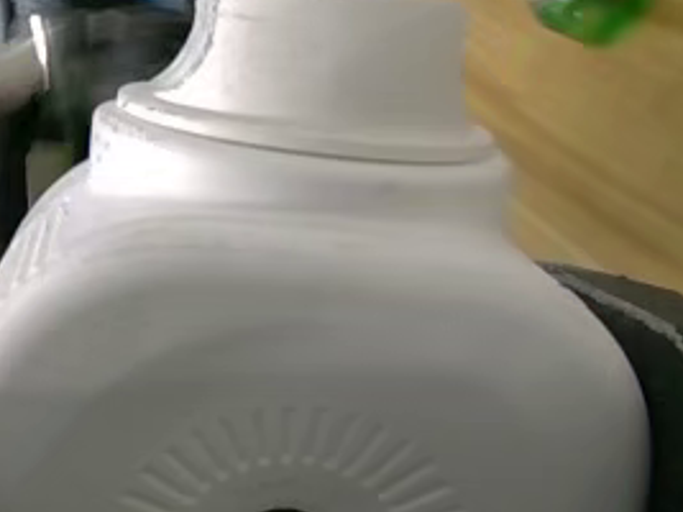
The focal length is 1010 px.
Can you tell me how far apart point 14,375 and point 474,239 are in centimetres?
3.7

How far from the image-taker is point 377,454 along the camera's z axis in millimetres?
77

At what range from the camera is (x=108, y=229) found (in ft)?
0.25

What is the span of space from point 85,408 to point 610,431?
4.0cm

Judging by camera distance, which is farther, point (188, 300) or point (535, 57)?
point (535, 57)

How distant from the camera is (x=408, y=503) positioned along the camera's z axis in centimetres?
7.9

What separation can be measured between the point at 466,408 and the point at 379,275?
0.01 m

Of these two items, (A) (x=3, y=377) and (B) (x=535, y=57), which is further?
(B) (x=535, y=57)

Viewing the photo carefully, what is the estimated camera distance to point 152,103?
0.08 meters

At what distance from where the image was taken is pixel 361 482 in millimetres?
78

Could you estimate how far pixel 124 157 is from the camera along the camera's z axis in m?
0.08

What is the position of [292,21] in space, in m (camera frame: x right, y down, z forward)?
(-0.004, -0.018, 0.076)

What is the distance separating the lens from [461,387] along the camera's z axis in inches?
3.00

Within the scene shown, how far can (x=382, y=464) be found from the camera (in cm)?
7.8

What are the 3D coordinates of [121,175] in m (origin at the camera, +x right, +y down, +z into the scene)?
(-0.018, -0.007, 0.082)

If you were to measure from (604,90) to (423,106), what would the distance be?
39.0cm

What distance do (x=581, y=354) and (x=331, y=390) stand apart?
0.02 meters

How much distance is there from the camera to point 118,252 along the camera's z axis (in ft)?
0.23

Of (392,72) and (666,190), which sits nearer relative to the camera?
(392,72)

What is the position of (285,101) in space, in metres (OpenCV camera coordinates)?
(-0.004, -0.012, 0.078)
